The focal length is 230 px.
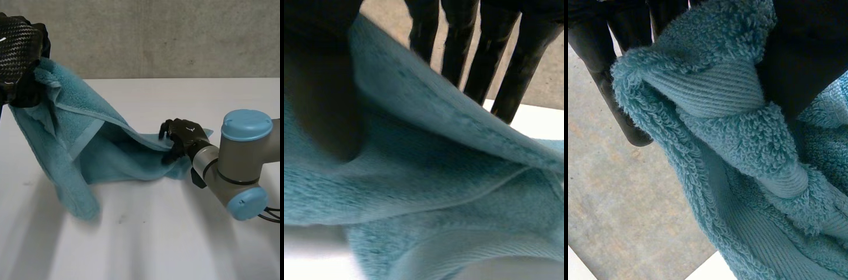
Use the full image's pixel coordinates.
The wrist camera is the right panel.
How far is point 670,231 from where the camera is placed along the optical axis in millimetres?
723

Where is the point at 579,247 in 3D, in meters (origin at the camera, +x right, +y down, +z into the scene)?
(-0.389, 0.326, 0.674)

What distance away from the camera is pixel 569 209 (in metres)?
0.67

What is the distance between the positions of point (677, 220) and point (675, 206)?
45 millimetres

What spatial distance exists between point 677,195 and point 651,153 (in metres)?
0.16

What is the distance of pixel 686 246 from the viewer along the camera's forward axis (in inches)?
28.70

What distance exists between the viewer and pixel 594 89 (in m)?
0.70

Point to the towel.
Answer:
[748, 174]

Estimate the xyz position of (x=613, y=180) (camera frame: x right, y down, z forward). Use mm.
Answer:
(-292, 126, 699)

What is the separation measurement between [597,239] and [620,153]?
273 millimetres

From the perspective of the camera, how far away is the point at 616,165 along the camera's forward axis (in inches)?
27.62

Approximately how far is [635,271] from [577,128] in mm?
479

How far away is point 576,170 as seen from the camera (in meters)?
0.68

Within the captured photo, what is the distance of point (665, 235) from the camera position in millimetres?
719

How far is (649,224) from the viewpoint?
712 mm
